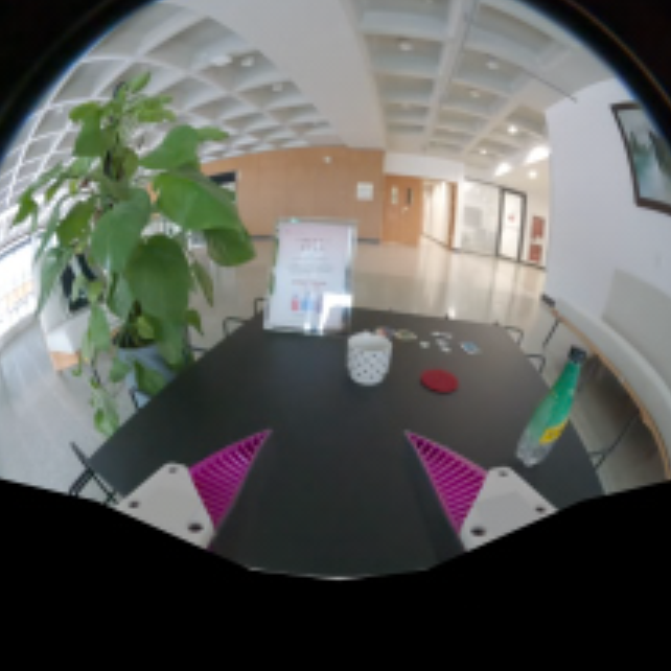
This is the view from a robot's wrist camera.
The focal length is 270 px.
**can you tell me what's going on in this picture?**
a gripper with two magenta fingers is over a table holding a cup, a bottle and a framed sign, with a leafy plant to the left and a big bright lobby behind.

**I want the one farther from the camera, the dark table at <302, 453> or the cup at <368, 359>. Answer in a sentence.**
I think the cup.

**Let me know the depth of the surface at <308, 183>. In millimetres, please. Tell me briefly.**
Around 6470 mm.

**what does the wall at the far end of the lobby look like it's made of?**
it looks like wood paneling.

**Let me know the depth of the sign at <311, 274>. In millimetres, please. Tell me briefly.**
761 mm, roughly.

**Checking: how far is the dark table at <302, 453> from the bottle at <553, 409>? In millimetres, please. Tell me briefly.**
About 380 mm apart.

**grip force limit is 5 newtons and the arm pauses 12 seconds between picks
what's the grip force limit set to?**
5 newtons

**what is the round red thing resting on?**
the black table

